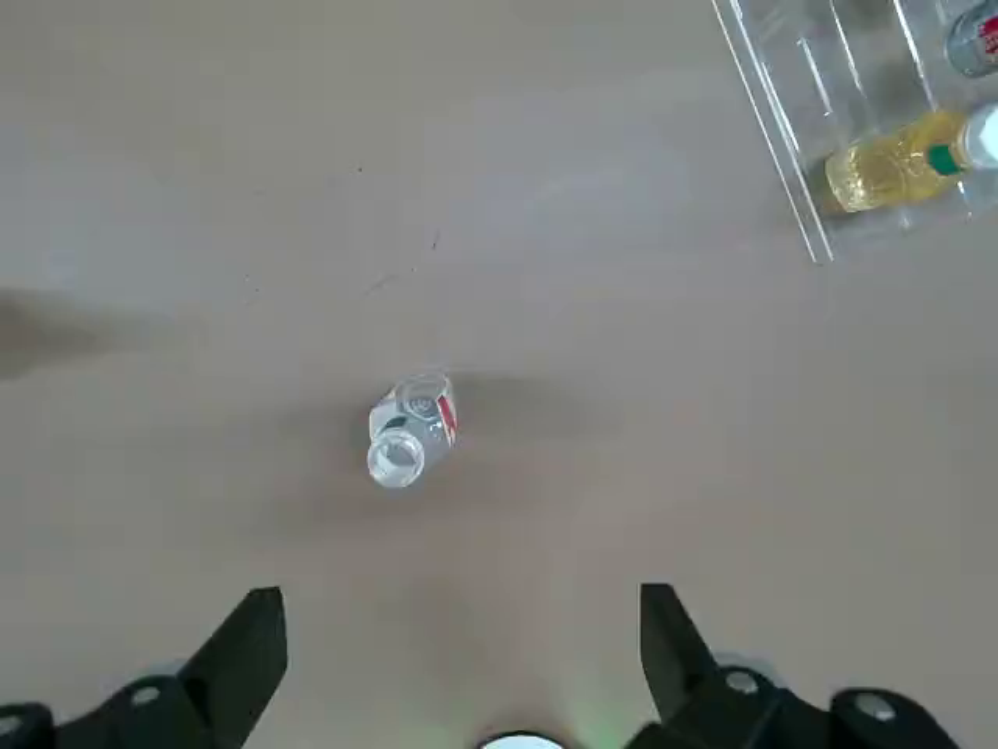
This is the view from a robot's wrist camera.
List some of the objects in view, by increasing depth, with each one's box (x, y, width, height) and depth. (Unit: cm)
1. clear plastic bottle: [368, 374, 89, 114]; 46.7 cm
2. clear plastic bottle: [825, 105, 173, 107]; 47.5 cm
3. clear plastic tray: [714, 0, 284, 262]; 56.4 cm

